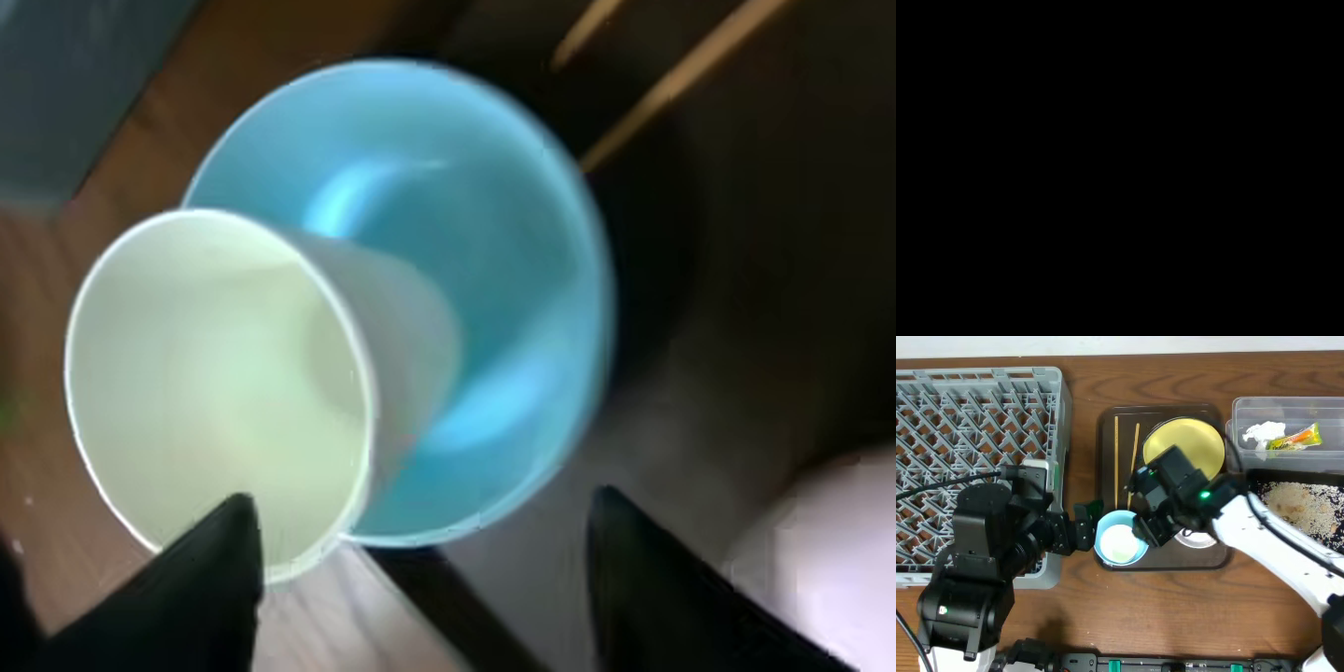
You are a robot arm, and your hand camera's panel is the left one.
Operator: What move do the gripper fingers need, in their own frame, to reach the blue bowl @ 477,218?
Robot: 1.8 cm to the right, 1.9 cm up and 10.7 cm forward to get there.
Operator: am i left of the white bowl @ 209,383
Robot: No
